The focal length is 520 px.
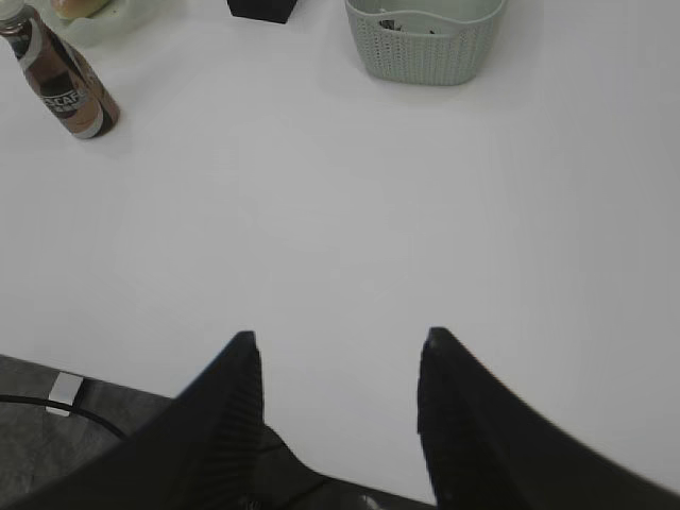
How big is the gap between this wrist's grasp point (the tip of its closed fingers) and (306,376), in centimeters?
31.4

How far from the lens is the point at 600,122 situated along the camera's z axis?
0.500 meters

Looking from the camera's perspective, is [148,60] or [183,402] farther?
[148,60]

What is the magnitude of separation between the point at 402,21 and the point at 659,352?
0.351m

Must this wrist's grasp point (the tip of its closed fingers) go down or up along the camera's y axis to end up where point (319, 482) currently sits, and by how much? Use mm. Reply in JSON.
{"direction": "down", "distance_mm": 157}

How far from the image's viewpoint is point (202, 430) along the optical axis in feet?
0.256

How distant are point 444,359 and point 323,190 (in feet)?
1.335

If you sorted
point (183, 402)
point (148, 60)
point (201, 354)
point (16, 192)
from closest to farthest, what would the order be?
1. point (183, 402)
2. point (201, 354)
3. point (16, 192)
4. point (148, 60)

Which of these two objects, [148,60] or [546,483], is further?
[148,60]

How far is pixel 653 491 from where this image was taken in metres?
0.062

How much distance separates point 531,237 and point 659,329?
0.118 metres

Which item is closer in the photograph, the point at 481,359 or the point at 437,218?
the point at 481,359

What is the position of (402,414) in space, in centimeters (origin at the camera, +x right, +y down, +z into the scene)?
(4.6, 13.8, 40.1)

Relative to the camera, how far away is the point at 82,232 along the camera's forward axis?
508 mm

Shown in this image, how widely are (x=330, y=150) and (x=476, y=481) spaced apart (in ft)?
1.507

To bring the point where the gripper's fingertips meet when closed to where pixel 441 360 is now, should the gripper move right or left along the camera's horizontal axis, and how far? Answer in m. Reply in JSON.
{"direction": "right", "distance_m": 0.020}

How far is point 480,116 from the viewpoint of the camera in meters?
0.520

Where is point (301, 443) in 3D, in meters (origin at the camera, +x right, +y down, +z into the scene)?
(-0.031, 0.159, 0.399)

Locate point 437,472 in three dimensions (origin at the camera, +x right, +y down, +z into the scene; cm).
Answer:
(1.9, 4.7, 10.4)

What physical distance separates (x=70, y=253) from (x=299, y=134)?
24.7cm

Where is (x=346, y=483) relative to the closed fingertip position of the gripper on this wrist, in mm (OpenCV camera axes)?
(5, 157, 263)

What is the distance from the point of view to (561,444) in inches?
2.91

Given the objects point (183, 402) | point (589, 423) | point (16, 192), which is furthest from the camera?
point (16, 192)

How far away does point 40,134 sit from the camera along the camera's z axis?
1.877ft

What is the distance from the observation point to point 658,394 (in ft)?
1.273

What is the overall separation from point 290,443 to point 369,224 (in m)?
0.197

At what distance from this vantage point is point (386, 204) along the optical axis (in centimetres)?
48.6
